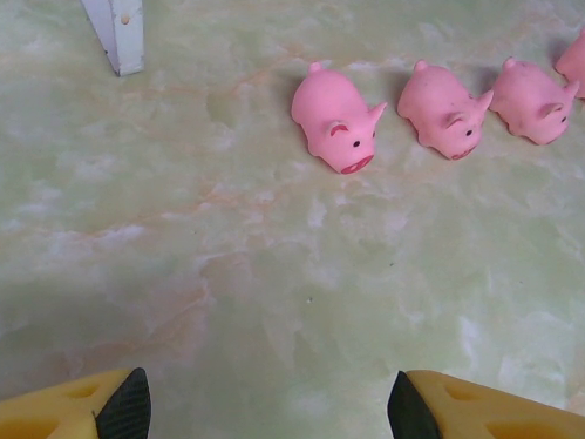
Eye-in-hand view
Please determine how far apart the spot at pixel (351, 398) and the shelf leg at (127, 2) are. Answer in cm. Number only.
17.2
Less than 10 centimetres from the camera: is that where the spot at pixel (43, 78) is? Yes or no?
No.
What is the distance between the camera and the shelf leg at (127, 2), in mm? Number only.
166
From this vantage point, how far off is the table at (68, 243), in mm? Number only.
170
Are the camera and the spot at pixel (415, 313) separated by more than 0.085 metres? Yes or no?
Yes.
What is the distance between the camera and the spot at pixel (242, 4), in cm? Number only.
24.0
